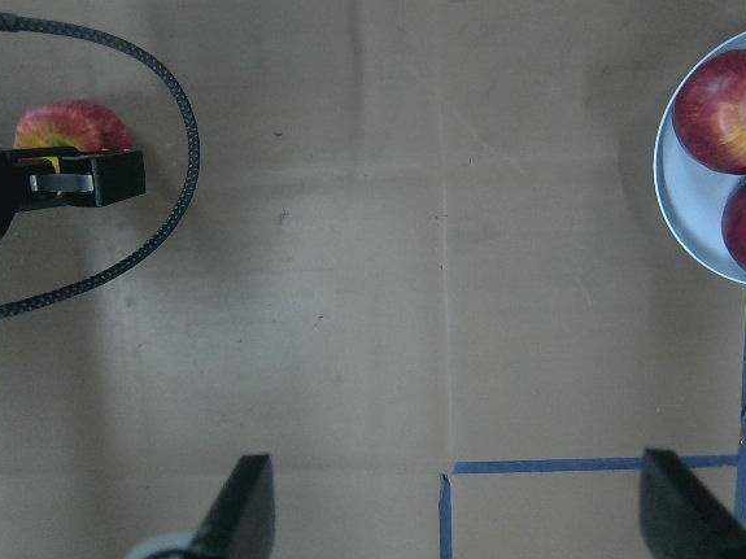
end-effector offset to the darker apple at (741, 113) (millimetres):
186 to the right / 119 up / 216 forward
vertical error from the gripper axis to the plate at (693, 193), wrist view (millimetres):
70 up
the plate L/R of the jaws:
right
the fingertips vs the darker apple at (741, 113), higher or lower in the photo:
lower
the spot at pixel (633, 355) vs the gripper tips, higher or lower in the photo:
higher
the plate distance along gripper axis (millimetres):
279
